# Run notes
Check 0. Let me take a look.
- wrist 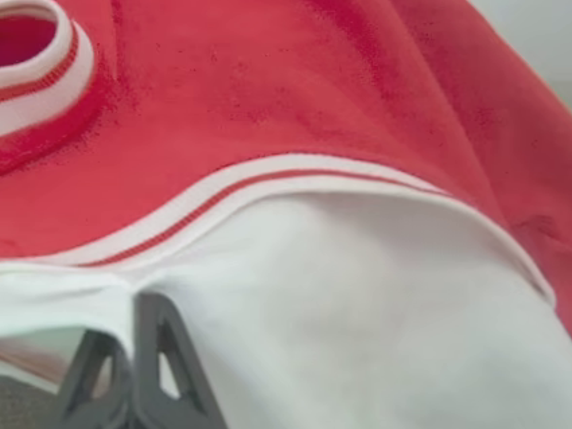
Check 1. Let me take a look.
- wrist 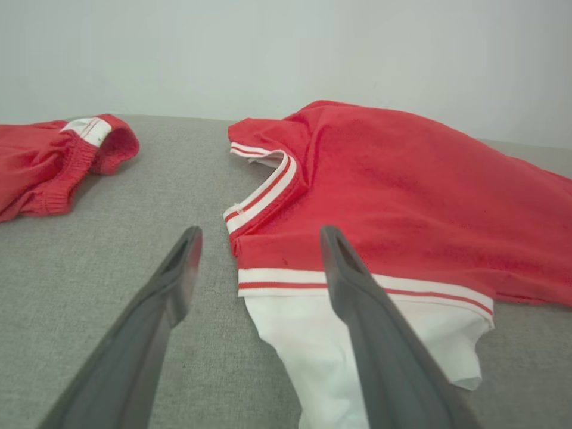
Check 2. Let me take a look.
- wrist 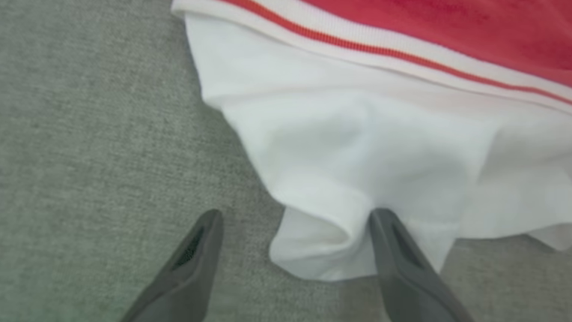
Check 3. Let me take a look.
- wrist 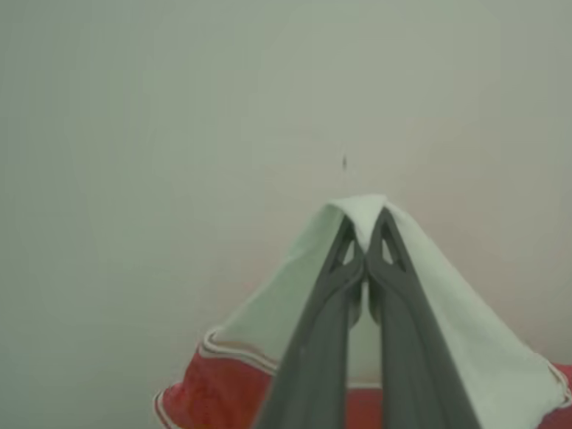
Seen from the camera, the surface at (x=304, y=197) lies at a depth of 31.0 cm.
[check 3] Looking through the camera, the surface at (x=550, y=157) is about 32.2 cm away.
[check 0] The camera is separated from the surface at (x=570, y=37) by 73.3 cm.
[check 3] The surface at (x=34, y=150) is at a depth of 28.0 cm.
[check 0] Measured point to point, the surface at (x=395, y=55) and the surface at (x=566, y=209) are 10.7 cm apart.
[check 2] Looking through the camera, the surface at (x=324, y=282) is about 10.3 cm away.
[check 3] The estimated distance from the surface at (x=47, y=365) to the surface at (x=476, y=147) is 41.8 cm.
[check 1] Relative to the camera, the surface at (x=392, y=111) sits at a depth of 29.2 cm.
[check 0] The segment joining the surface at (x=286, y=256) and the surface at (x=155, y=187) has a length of 3.2 cm.
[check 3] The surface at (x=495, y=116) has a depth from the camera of 30.3 cm.
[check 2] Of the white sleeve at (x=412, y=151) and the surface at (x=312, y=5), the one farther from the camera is the surface at (x=312, y=5).
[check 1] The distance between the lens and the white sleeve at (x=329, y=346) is 16.1 cm.
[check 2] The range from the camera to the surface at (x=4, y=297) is 8.2 cm.
